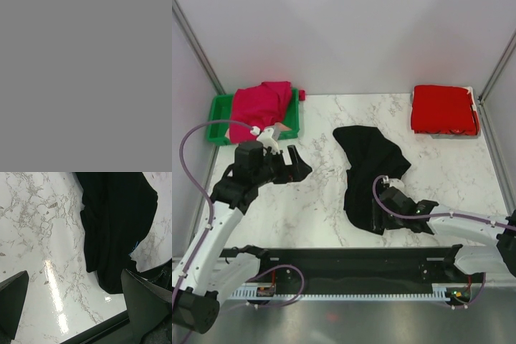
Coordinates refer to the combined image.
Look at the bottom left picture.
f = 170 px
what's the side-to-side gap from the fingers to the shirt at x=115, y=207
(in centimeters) 9.1 centimeters to the right
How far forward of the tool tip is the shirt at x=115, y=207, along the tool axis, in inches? 9.1 inches
